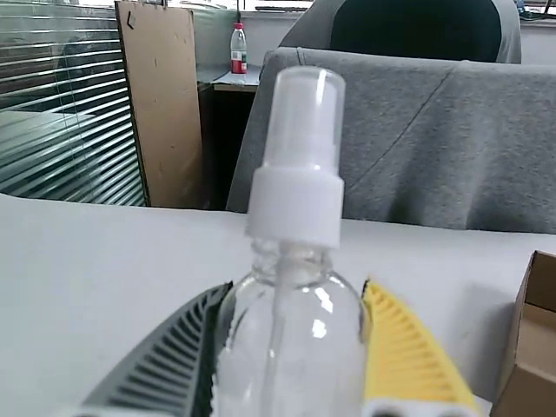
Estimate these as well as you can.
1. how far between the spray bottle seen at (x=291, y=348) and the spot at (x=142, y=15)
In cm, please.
distance from the spray bottle seen at (x=291, y=348) to the spot at (x=142, y=15) is roughly 96.1 cm
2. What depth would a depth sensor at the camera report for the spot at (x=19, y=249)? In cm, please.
The depth at the spot at (x=19, y=249) is 40.1 cm.
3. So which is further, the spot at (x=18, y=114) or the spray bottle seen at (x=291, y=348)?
Between the spot at (x=18, y=114) and the spray bottle seen at (x=291, y=348), the object deeper in the scene is the spot at (x=18, y=114).
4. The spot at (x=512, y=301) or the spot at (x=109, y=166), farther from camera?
Between the spot at (x=512, y=301) and the spot at (x=109, y=166), the greater distance from the camera belongs to the spot at (x=109, y=166).
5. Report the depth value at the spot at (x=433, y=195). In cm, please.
Relative to the camera, the spot at (x=433, y=195) sits at a depth of 45.3 cm.
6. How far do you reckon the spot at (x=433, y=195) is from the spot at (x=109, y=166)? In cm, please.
The direct distance between the spot at (x=433, y=195) and the spot at (x=109, y=166) works out to 70.5 cm.
